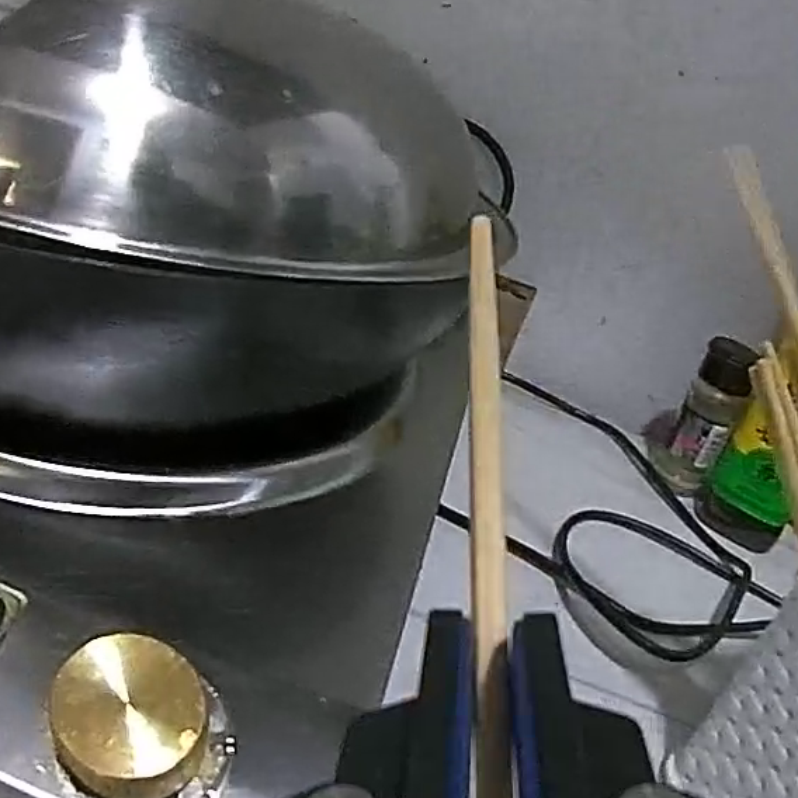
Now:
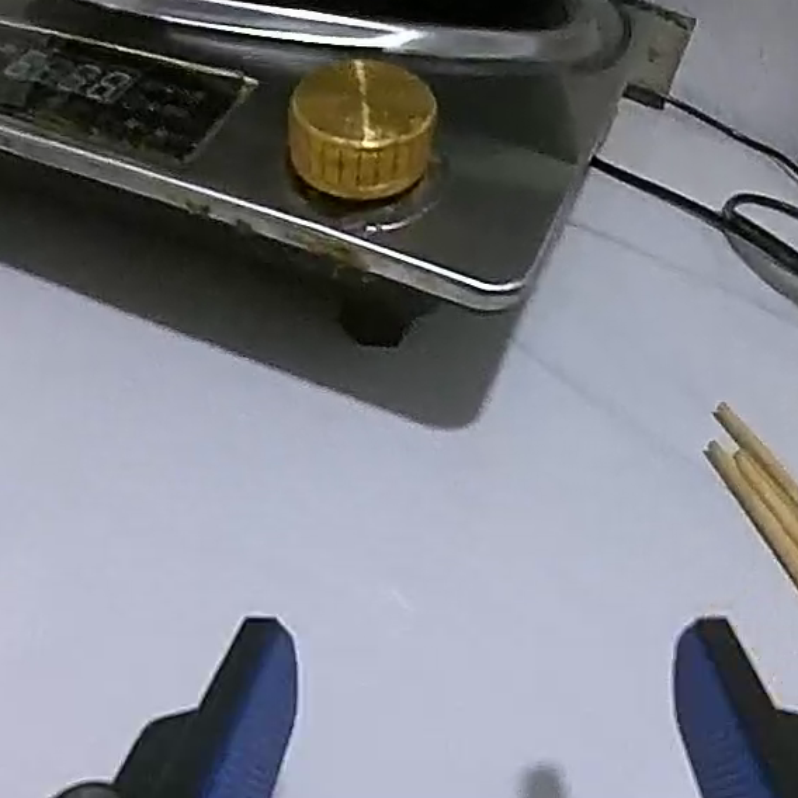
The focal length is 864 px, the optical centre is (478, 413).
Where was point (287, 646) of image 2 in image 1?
out of view
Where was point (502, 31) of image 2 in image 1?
[308, 455]
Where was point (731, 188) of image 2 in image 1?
[564, 505]
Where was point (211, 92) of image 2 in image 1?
out of view
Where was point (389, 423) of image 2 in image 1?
out of view
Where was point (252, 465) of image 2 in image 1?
out of view
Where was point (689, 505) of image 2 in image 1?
out of view
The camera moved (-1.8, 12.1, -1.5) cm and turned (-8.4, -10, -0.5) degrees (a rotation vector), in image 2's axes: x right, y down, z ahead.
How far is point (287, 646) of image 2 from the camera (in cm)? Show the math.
In image 1: out of view, so can't triangulate
Estimated depth ~ 11.8 cm
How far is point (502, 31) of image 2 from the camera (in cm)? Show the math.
In image 1: (308, 455)
Lens distortion: too large to triangulate
Estimated depth ~ 31.5 cm
